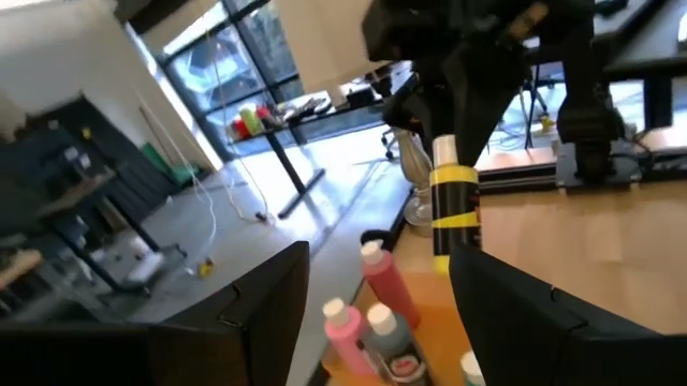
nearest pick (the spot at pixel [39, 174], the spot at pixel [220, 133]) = The spot at pixel [39, 174]
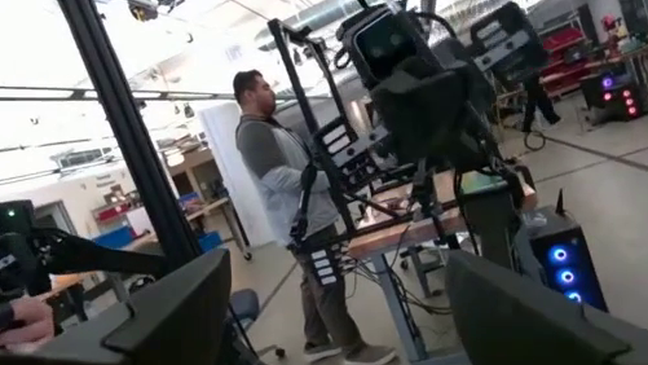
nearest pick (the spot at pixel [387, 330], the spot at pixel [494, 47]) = The spot at pixel [494, 47]
